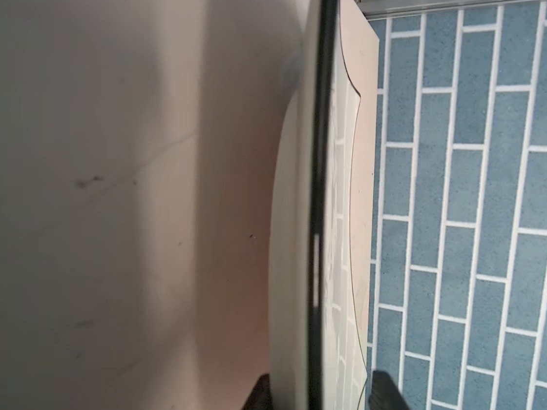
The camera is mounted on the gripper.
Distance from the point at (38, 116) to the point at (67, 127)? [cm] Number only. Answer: 0.5
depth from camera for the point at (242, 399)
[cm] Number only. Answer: 15.0
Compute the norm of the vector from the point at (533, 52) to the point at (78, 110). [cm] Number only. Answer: 41.4
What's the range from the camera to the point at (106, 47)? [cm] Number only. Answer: 8.0
